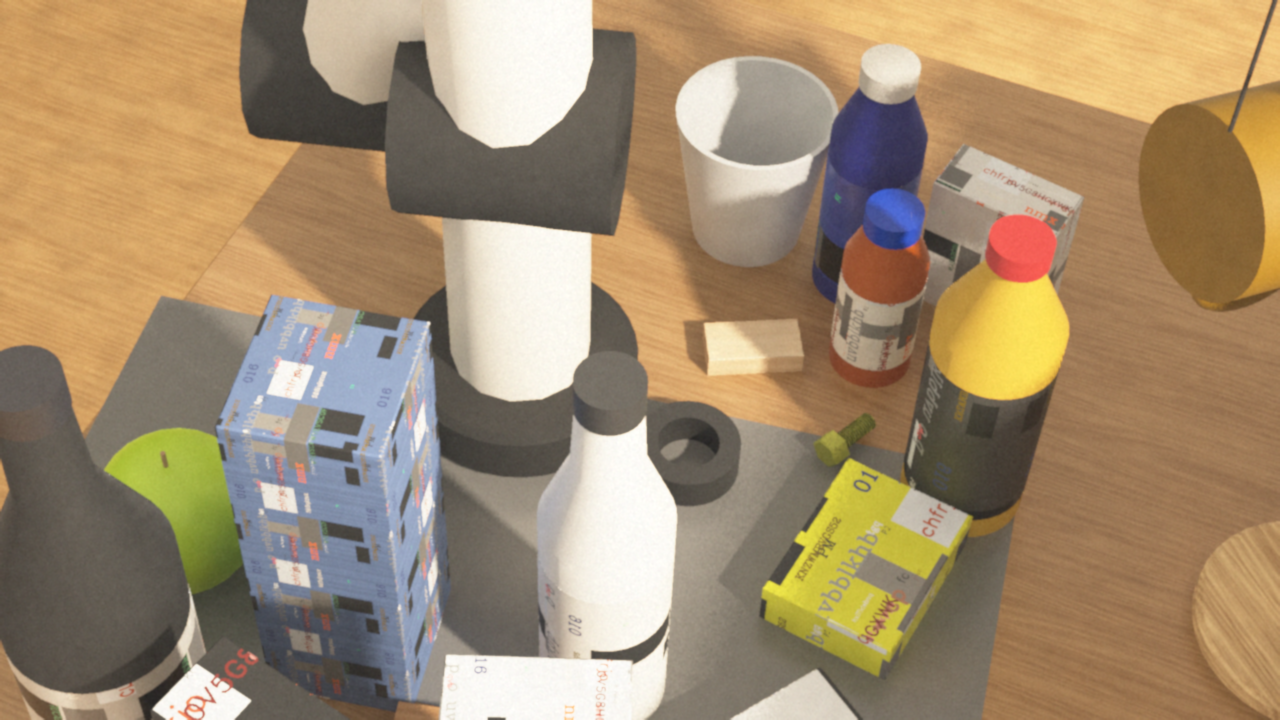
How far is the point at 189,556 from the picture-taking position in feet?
3.20

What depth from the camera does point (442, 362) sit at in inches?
42.31

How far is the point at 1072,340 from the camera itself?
1.14 meters

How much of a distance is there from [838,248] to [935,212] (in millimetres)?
56

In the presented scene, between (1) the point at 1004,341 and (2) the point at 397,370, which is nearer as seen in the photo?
(2) the point at 397,370

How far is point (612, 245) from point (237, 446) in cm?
38.3

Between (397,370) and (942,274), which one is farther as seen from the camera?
(942,274)

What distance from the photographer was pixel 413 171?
0.93 meters

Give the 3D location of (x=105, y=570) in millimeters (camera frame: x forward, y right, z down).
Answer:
(780, -201, 79)

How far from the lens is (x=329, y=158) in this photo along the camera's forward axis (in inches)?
47.83

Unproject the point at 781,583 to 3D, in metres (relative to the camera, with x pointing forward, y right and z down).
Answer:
(1.004, 0.068, 0.108)

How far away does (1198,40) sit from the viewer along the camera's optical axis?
2.65m

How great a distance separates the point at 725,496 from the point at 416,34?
0.30m

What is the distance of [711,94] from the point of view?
1.15m

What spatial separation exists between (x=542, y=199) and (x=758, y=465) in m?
0.23

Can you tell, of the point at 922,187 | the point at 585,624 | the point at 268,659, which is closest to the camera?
the point at 585,624

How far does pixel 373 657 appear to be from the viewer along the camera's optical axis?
0.95m

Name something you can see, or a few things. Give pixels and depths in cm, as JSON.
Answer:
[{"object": "box", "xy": [865, 568], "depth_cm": 101.0}, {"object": "bottle", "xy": [869, 154], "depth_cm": 106.3}]
